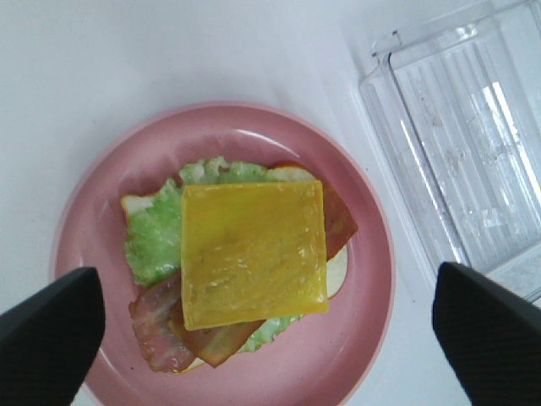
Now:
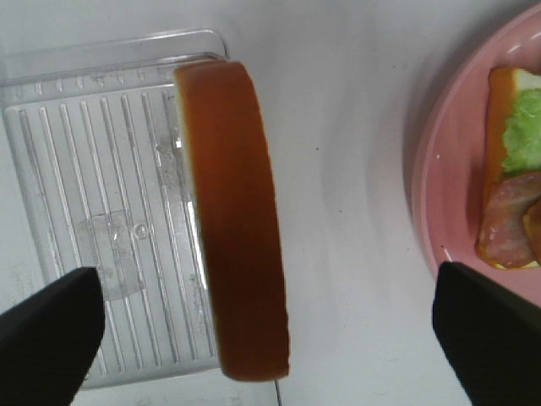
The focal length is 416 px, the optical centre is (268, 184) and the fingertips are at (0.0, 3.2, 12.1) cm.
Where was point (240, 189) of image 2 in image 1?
out of view
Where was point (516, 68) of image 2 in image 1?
[124, 196]
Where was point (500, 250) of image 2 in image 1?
[165, 359]
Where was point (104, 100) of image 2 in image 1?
out of view
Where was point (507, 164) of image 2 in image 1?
[141, 281]
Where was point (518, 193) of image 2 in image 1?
[159, 302]
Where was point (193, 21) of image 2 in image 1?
out of view
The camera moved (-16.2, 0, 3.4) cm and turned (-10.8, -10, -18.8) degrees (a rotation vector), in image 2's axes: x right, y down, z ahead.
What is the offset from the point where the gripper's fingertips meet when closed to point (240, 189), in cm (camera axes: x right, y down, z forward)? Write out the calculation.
In image 1: out of view, so can't triangulate
Depth by eye ≈ 10.5 cm
Right of the camera = (x − centre x) × depth / focal length = (240 − 268) × 10.5 / 416 = -0.7 cm
Down from the camera = (y − centre y) × depth / focal length = (189 − 184) × 10.5 / 416 = 0.1 cm
From the fingertips = (right, down, depth) − fingertips = (-0.7, 0.1, 10.5) − (0.0, 3.2, 12.1) = (-0.7, -3.1, -1.6) cm
Is that point where the fingertips would close? no
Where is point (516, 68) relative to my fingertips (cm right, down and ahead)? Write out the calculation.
In image 1: (124, 196)
Lens distortion: small
Corrected for the turn = (124, 196) rotated by (10.8, 10, 18.8) degrees = (215, 85)
Disparity in x = 215 − 516 = -301 px
Pixels from centre = 215 − 268 = -53 px
Depth = (focal length × move right − pixels from centre × move ahead) / disparity = (416 × (-16.2) − (-53) × 3.4) / (-301) = (-6739.2 − (-180.2)) / (-301) = -6559 / (-301) = 21.8 cm
Right of the camera ≈ 12.8 cm
Down from the camera ≈ -6.0 cm
From the fingertips = (right, down, depth) − fingertips = (12.8, -6.0, 21.8) − (0.0, 3.2, 12.1) = (12.8, -9.2, 9.7) cm
Is that point where the fingertips would close? no
